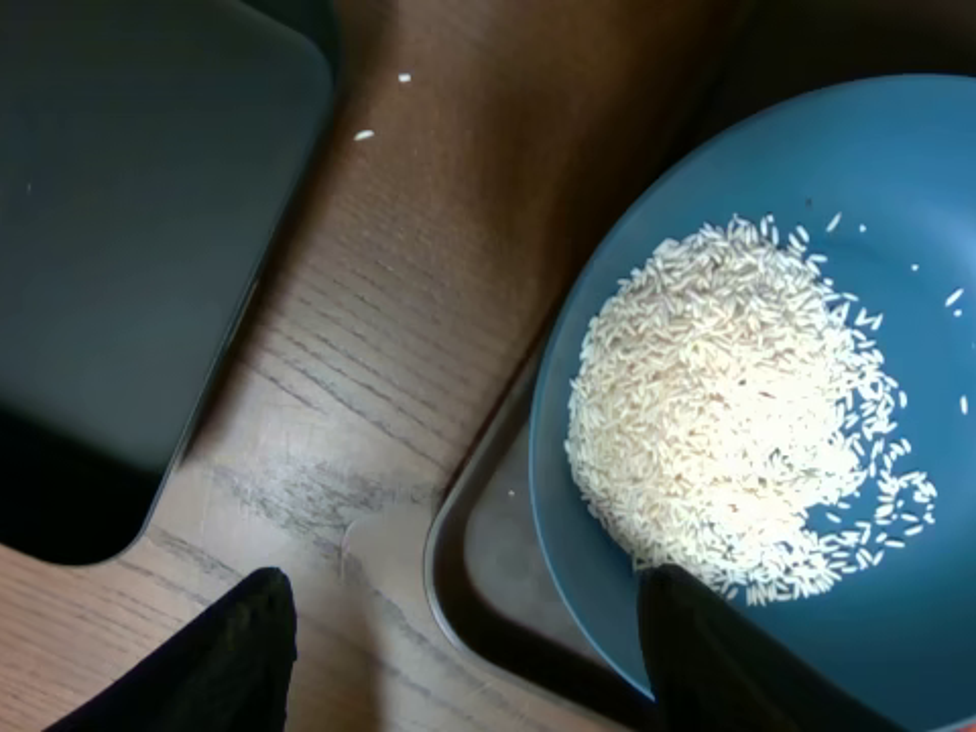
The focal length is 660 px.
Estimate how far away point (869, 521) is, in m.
0.240
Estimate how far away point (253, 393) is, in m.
0.229
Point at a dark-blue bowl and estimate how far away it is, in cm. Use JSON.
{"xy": [958, 163], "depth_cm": 19.5}
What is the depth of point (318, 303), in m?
0.223
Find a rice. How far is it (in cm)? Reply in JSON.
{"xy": [728, 383], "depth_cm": 22.2}
